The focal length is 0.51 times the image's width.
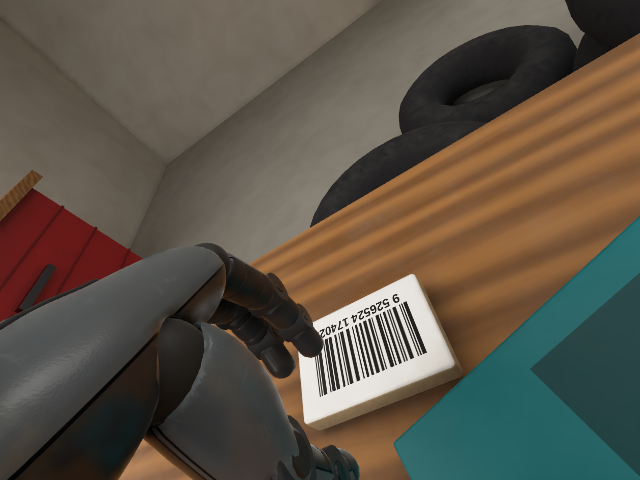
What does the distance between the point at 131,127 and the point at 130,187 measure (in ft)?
3.375

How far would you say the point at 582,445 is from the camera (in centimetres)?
13.0

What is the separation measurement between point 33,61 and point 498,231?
16.504 ft

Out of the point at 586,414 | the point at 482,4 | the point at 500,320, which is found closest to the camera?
the point at 586,414

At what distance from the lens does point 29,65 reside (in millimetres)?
3541

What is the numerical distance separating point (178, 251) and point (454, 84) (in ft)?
6.483

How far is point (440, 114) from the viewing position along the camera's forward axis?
4.882 feet

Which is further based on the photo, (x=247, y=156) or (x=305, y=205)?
(x=247, y=156)

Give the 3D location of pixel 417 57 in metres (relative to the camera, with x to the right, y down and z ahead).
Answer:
(0.723, -1.353, 2.478)

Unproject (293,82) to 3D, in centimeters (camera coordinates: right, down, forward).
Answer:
(-30.3, -180.3, 382.6)

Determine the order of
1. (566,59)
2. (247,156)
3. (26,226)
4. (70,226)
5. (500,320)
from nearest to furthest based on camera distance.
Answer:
(500,320) < (566,59) < (26,226) < (70,226) < (247,156)

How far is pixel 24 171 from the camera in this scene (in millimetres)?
2909

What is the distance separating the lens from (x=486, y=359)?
0.168m

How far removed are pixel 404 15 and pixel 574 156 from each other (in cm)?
354.5

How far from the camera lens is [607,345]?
0.137m

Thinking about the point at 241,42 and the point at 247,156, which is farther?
the point at 241,42

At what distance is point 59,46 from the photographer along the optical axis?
147.87 inches

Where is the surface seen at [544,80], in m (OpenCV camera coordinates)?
(0.869, -0.618, 1.294)

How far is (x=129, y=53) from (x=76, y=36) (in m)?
0.530

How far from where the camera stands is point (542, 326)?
0.513ft

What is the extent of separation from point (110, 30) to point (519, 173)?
4796 mm

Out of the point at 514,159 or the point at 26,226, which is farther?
the point at 26,226

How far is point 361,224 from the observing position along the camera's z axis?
0.413 metres
